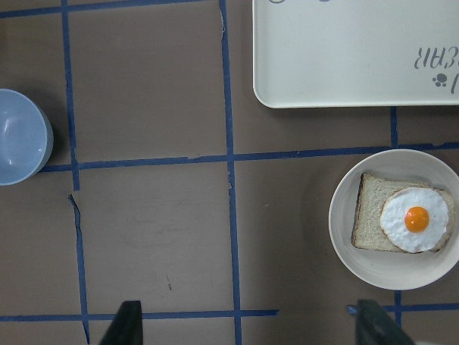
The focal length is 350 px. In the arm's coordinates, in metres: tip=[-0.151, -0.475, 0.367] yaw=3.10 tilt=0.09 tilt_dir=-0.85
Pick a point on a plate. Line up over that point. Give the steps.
Plate: at (385, 269)
Spot straight below the gripper: (242, 210)
Offset right in the image ≈ 0.211 m
Offset up in the image ≈ -0.085 m
Image right, in the arm's axes = (cos(yaw), sin(yaw)) = (cos(3.10), sin(3.10)) = (-0.999, 0.042)
Image up, in the arm's axes = (-sin(yaw), cos(yaw)) = (-0.042, -0.999)
Move = offset right · image right + offset up · image up = 0.211 · (-0.999, 0.042) + (-0.085) · (-0.042, -0.999) = (-0.207, 0.094) m
Goal = tip + move = (-0.151, -0.475) + (-0.207, 0.094) = (-0.358, -0.381) m
Length of the move = √((-0.207)² + 0.094²) = 0.227 m
Already lined up (within 0.02 m)? 0.227 ≥ 0.02, so no
